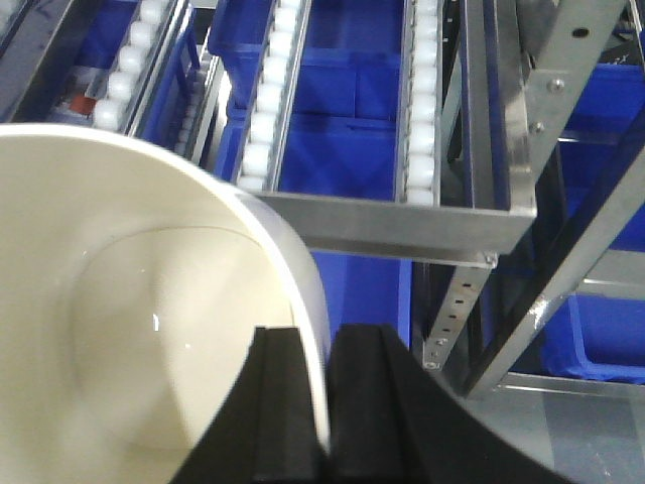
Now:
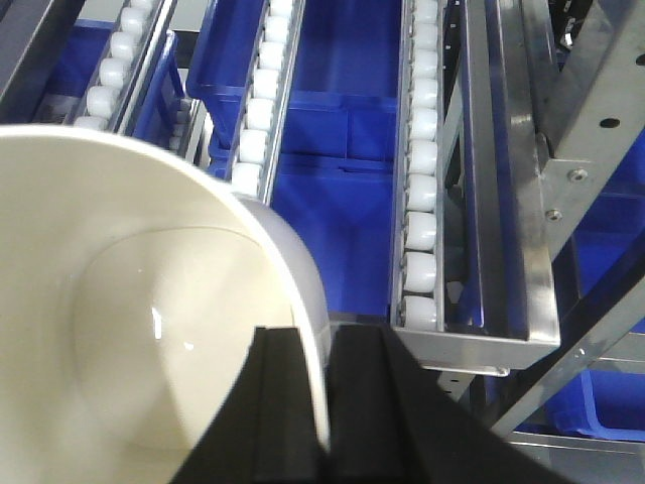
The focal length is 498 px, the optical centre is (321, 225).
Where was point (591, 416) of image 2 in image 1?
[580, 353]
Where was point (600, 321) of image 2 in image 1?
[580, 233]
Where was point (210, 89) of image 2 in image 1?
[229, 47]
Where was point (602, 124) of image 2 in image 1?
[574, 34]
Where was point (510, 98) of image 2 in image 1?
[500, 24]
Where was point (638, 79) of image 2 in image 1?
out of view
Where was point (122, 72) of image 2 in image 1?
[158, 7]
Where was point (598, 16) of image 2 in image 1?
out of view
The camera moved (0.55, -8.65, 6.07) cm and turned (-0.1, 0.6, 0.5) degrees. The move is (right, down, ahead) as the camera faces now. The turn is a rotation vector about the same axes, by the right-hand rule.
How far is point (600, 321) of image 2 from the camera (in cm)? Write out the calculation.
Match in image 1: (580, 233)
Lens distortion: small
Without the rotation = (580, 233) rotated by (0.1, -0.6, -0.5) degrees = (573, 230)
Parallax in y = 230 − 321 = -91 px
Pixels from centre = 230 − 225 = 5 px
Depth = (focal length × move down − pixels from centre × move ahead) ÷ parallax = (498 × (-8.65) − 5 × 6.07) ÷ (-91) = (-4307.7 − 30.35) ÷ (-91) = -4338.05 ÷ (-91) = 47.7 cm
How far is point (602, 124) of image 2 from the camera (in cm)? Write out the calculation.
Match in image 1: (574, 34)
Lens distortion: small
Without the rotation = (574, 34) rotated by (0.1, -0.6, -0.5) degrees = (566, 32)
Parallax in y = 32 − 124 = -92 px
Pixels from centre = 32 − 225 = -193 px
Depth = (focal length × move down − pixels from centre × move ahead) ÷ parallax = (498 × (-8.65) − (-193) × 6.07) ÷ (-92) = (-4307.7 − (-1171.51)) ÷ (-92) = -3136.19 ÷ (-92) = 34.1 cm
